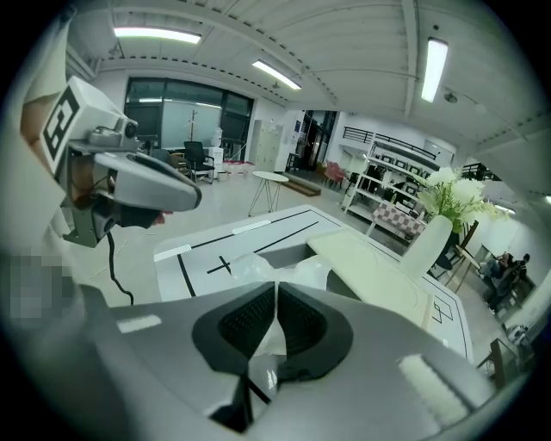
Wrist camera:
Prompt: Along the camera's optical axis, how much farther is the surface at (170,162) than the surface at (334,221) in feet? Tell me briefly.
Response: Something like 5.1 ft.

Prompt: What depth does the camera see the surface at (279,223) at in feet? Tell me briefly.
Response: Close to 1.3 ft.

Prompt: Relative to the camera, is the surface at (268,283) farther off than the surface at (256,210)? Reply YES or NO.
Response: NO

